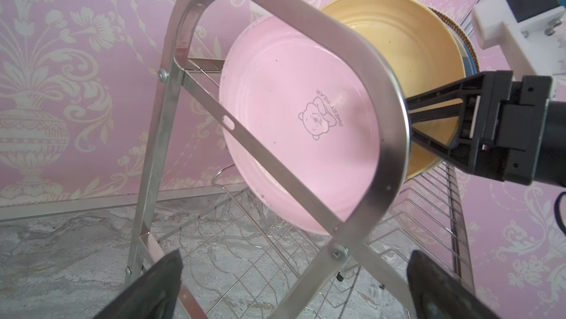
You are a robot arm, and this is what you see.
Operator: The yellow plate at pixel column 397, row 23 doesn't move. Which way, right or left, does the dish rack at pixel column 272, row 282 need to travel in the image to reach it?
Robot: Right
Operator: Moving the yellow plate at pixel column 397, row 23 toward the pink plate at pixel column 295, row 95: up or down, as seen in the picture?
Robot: Down
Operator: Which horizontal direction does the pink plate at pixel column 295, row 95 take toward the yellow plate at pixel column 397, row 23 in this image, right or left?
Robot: Right
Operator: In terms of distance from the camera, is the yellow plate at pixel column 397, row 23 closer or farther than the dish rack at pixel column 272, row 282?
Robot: Closer
